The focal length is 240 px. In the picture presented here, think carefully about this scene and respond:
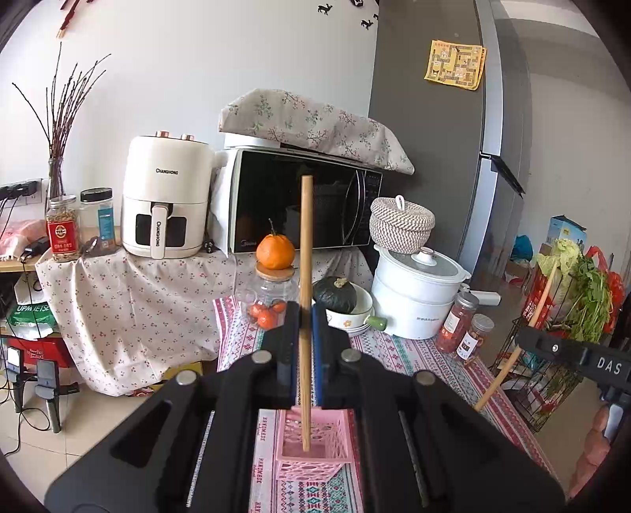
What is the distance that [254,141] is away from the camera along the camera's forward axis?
19.10 inches

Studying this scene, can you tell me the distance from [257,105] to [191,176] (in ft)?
0.723

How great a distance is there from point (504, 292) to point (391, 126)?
6.572 ft

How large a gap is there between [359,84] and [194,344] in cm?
118.8

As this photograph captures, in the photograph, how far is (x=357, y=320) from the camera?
48.1cm

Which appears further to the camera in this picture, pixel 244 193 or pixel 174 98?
pixel 174 98

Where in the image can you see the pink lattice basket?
(314, 458)

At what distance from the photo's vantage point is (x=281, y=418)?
0.215 meters

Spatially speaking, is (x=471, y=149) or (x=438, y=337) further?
(x=471, y=149)

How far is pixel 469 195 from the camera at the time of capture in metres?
0.619

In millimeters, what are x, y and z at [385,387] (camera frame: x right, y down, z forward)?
(24, 42, 61)

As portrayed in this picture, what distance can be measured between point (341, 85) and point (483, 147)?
632 mm

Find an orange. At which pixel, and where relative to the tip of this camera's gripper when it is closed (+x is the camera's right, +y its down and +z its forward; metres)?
(275, 252), offset (-0.056, -0.027, 0.344)

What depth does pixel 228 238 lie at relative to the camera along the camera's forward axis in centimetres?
55.5

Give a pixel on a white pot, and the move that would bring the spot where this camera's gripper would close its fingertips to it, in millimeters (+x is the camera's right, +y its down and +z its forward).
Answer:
(420,296), offset (246, 69, 337)

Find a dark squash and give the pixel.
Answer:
(339,300)

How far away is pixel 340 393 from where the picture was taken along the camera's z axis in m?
0.066

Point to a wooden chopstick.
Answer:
(306,245)

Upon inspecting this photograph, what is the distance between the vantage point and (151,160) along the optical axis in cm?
43.4

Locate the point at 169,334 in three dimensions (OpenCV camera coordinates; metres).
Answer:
(-0.373, 0.238, 0.567)

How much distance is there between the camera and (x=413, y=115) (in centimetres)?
75.0
